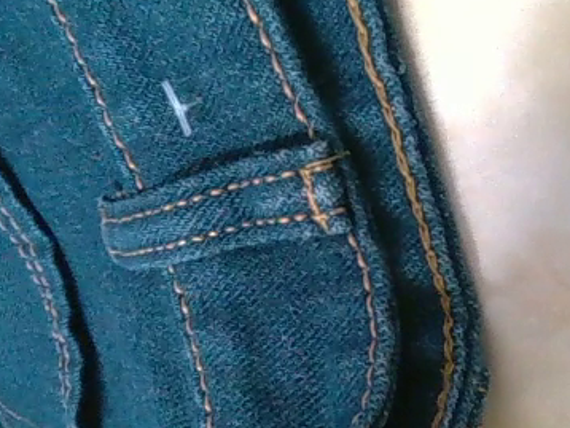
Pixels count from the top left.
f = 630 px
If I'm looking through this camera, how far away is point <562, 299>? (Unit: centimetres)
7.3 centimetres
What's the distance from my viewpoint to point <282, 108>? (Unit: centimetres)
9.4 centimetres
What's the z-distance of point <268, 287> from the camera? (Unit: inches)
4.2 inches
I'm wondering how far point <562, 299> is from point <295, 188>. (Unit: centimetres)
4.1 centimetres
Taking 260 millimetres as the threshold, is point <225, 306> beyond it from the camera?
no
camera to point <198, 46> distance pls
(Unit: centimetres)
10.0 centimetres
